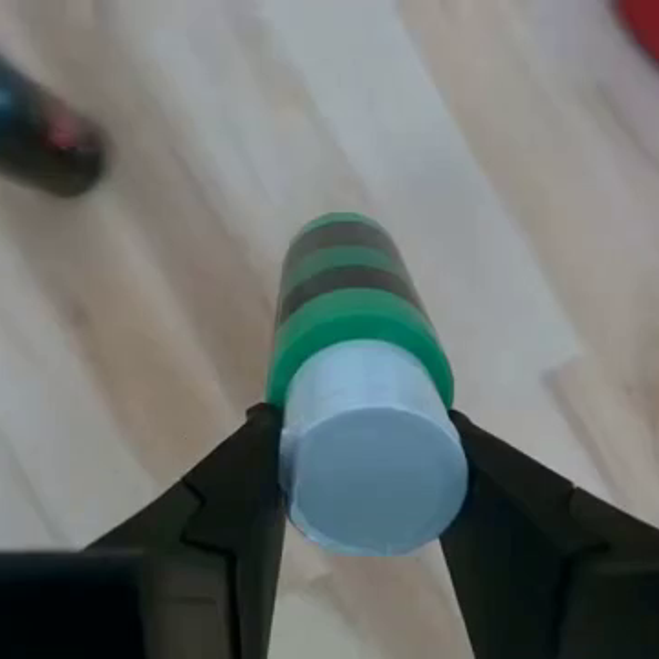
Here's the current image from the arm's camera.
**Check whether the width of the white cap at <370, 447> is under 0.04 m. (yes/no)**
yes

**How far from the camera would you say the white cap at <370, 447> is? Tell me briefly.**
0.082 m, roughly.

